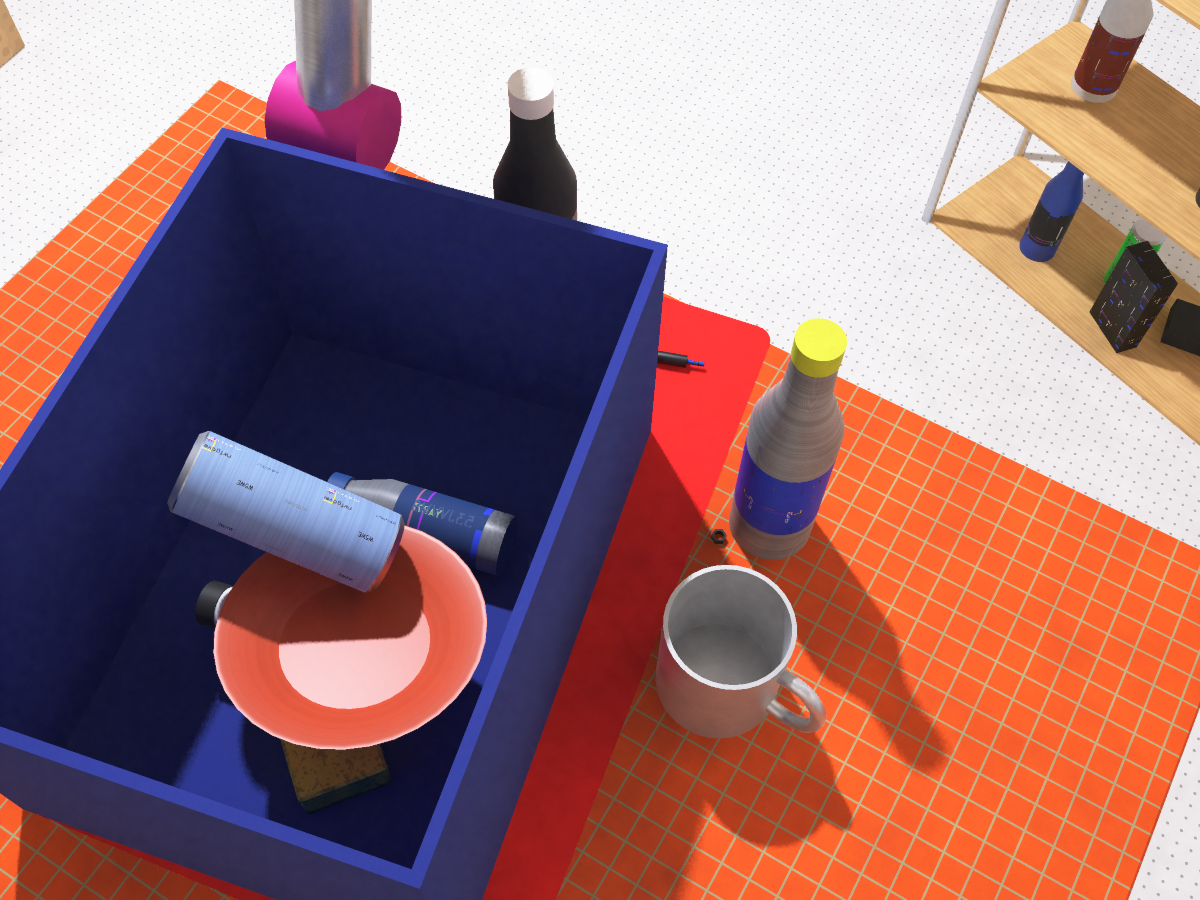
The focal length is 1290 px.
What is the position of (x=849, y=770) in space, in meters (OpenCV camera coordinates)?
(0.164, 0.211, 0.848)

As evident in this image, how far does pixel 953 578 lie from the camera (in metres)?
0.92

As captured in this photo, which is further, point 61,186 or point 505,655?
point 61,186

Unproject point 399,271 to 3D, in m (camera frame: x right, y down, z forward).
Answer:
(-0.139, -0.123, 0.892)

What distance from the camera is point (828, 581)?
3.007ft

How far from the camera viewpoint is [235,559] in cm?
91.5

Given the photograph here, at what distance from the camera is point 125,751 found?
84.5 centimetres

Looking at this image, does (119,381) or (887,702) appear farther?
(887,702)

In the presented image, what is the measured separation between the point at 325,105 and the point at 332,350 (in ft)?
0.75

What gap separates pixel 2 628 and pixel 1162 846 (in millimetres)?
1476

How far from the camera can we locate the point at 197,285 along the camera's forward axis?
0.84 m

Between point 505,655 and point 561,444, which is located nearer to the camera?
point 505,655

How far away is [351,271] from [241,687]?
31.0cm

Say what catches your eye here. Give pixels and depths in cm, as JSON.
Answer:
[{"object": "plate", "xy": [350, 646], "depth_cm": 79.3}, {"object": "plug", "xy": [676, 359], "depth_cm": 99.9}]

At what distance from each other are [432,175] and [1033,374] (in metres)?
1.05

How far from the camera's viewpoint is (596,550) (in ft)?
2.84

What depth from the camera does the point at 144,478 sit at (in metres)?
0.85

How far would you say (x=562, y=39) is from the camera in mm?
2400
